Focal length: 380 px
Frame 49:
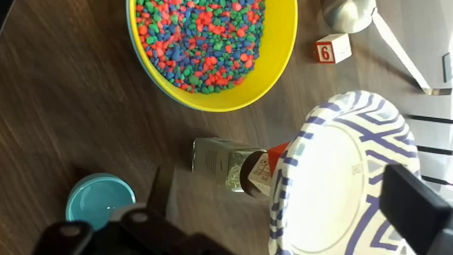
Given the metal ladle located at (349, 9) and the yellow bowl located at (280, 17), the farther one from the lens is the metal ladle.
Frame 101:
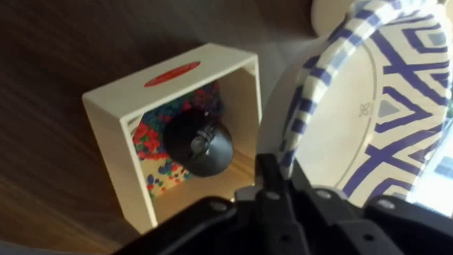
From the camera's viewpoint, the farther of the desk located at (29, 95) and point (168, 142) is point (168, 142).
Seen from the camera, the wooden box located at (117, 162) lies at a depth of 29.4 cm.
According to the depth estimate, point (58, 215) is 31.0 cm from the camera.
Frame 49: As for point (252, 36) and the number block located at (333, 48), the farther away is the number block located at (333, 48).
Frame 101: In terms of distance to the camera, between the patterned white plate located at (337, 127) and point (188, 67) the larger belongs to point (188, 67).
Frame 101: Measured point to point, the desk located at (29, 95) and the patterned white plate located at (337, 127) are 20.7 cm apart.
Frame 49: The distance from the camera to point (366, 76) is 56.6 cm.
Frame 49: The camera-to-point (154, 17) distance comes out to 32.6 cm.
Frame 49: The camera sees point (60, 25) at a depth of 33.0 cm.
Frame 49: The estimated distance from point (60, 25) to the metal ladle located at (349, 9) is 32.1 cm.
